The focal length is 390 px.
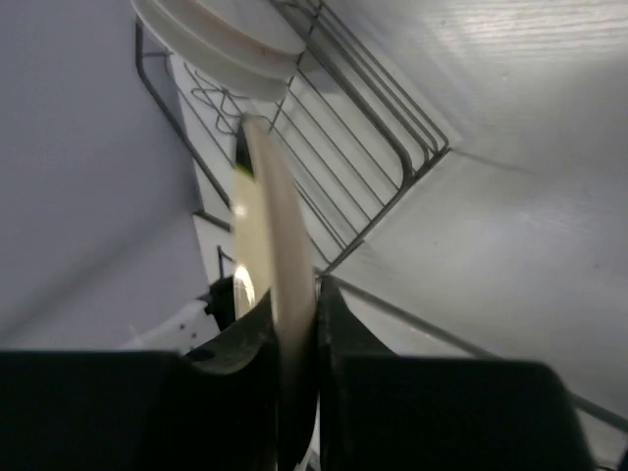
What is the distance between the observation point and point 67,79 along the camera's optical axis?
64.1 centimetres

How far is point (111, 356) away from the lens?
35 mm

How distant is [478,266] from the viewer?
0.38m

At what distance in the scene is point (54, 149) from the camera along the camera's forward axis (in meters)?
0.66

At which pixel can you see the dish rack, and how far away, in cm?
(344, 108), 42.3 cm

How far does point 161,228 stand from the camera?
2.707 ft

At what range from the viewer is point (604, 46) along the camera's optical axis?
0.25 meters

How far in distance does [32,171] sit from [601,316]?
801 millimetres

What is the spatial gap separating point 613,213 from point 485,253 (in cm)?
11.3

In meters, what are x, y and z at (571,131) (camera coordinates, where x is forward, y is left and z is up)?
(0.279, -0.188, 0.074)

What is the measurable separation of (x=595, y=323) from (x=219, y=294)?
46.5 cm

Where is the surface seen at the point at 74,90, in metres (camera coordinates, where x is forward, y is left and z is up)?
(0.652, 0.411, 0.242)

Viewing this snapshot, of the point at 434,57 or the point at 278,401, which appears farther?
the point at 434,57

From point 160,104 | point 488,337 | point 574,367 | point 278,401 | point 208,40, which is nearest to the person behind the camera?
point 278,401

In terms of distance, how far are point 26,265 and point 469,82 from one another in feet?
2.46

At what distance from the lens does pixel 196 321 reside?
0.55 metres

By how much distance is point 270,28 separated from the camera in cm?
33.2

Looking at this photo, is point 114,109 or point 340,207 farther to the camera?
point 114,109
